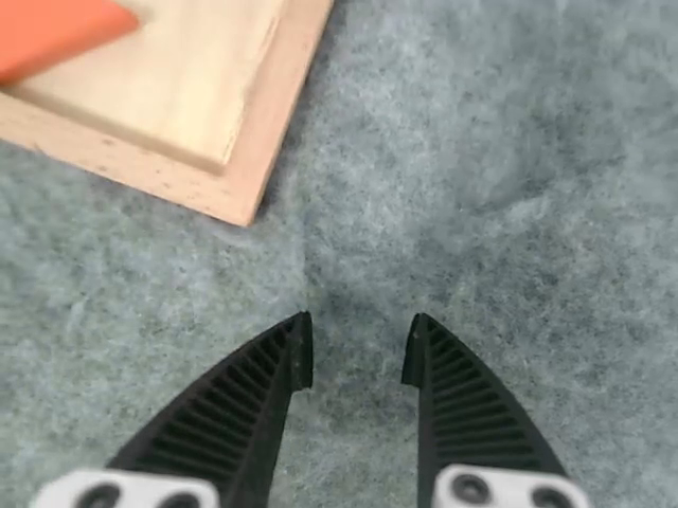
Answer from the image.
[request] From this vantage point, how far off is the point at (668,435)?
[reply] Around 0.137 m
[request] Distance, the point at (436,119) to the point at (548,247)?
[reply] Around 0.045 m
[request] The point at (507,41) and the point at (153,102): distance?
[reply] Around 0.090 m
